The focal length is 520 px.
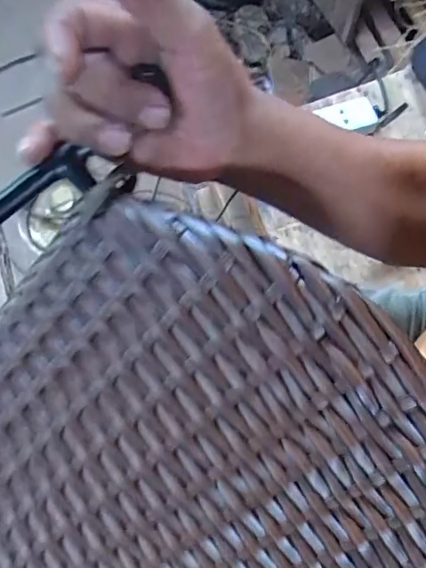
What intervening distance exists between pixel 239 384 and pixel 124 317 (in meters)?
0.07

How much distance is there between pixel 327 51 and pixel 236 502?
1.23m

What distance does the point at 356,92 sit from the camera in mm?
745

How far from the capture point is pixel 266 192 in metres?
0.32

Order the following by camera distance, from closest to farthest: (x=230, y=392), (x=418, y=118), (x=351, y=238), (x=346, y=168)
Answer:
(x=230, y=392)
(x=346, y=168)
(x=351, y=238)
(x=418, y=118)

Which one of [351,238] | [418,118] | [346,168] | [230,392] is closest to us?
[230,392]

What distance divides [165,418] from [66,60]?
6.75 inches

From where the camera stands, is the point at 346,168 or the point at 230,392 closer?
the point at 230,392

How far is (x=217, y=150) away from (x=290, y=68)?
43.38 inches

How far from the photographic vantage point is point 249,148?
0.28 m

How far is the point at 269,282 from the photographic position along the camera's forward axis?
0.24 m

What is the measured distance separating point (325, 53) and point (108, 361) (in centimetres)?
120.2

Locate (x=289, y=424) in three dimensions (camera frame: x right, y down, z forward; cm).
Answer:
(3.8, 6.9, 25.2)

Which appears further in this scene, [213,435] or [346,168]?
[346,168]

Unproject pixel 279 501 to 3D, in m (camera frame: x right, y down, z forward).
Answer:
(0.034, 0.110, 0.258)

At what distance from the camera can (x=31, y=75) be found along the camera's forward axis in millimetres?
1159

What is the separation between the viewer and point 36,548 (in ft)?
0.92

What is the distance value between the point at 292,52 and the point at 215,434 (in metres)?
1.31

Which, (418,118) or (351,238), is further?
(418,118)

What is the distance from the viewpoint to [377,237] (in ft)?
1.22

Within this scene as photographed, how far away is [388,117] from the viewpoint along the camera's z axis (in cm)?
72.8

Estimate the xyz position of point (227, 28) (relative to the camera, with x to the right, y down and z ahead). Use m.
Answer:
(0.040, -0.690, 1.411)

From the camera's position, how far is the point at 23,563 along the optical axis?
283mm
